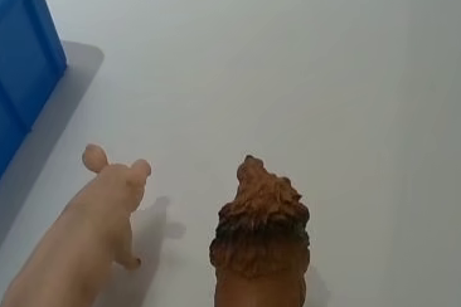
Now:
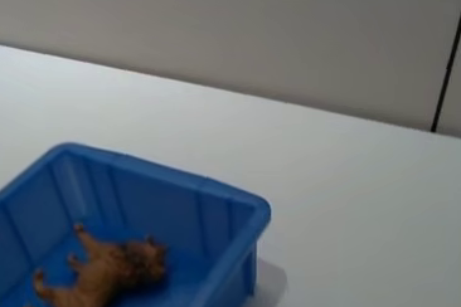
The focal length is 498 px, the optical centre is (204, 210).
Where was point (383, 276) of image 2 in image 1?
[205, 31]
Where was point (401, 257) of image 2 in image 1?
[223, 10]
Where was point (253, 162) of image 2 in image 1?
out of view
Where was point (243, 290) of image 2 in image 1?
[47, 64]
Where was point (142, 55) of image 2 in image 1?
out of view
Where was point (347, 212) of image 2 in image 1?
out of view
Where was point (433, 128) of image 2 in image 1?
out of view
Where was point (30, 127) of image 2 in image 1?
out of view
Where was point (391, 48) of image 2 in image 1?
out of view
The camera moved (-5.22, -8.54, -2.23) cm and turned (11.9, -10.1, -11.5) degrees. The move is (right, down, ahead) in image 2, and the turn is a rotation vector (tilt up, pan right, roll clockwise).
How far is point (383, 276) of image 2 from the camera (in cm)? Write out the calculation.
Same point in image 1: (205, 31)
Lens distortion: small
Without the rotation = (205, 31) rotated by (-11.9, 10.1, 11.5) degrees = (316, 151)
Disparity in y = 151 − 276 = -125 px
Pixels from centre = 151 − 210 = -59 px
Depth = (focal length × move down − pixels from centre × move ahead) ÷ disparity = (498 × (-8.54) − (-59) × (-2.23)) ÷ (-125) = (-4252.92 − 131.57) ÷ (-125) = -4384.49 ÷ (-125) = 35.1 cm
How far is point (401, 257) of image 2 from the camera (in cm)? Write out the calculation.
Same point in image 1: (223, 10)
Lens distortion: small
Without the rotation = (223, 10) rotated by (-11.9, 10.1, 11.5) degrees = (337, 134)
Disparity in y = 134 − 257 = -123 px
Pixels from centre = 134 − 210 = -76 px
Depth = (focal length × move down − pixels from centre × move ahead) ÷ disparity = (498 × (-8.54) − (-76) × (-2.23)) ÷ (-123) = (-4252.92 − 169.48) ÷ (-123) = -4422.4 ÷ (-123) = 36.0 cm
